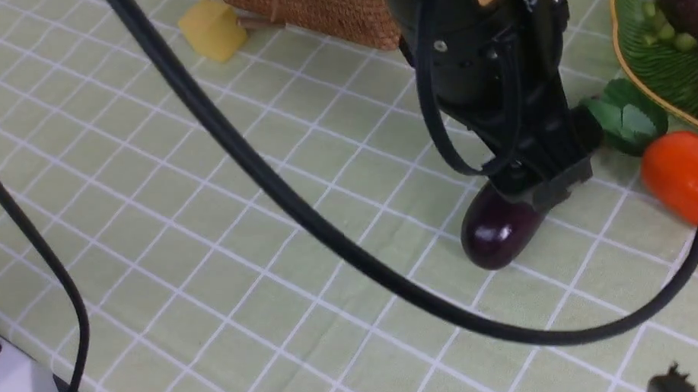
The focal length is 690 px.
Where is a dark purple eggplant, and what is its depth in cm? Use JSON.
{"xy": [501, 222], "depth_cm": 41.2}
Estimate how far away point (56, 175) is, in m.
0.576
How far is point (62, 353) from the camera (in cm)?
48.1
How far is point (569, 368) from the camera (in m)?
0.395
